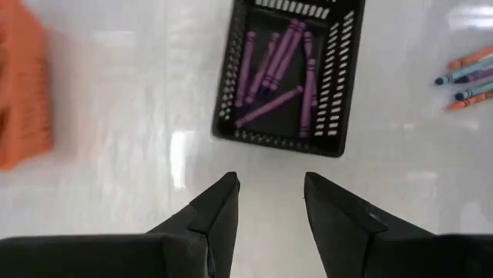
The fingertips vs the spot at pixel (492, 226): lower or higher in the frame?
higher
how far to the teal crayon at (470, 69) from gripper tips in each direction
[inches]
right by 9.3 in, up by 1.4 in, forward by 7.5 in
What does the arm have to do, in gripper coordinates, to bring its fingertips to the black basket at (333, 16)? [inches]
right by 2.9 in, up by 3.4 in, forward by 7.1 in
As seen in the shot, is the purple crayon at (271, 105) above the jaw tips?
yes
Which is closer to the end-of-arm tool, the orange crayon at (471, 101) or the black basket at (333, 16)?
the black basket
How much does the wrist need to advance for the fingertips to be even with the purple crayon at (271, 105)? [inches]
5.9 in
